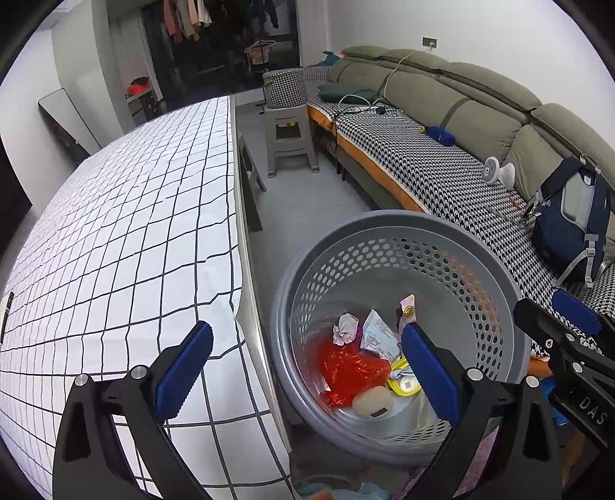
How far does the camera sit from pixel [274, 364]? [cm] Number only. -> 16.4
At what distance from the camera does pixel [311, 65] appear? [cm] Number only. -> 239.3
what is distance of pixel [461, 219] to the camera
[cm] Number only. -> 60.5
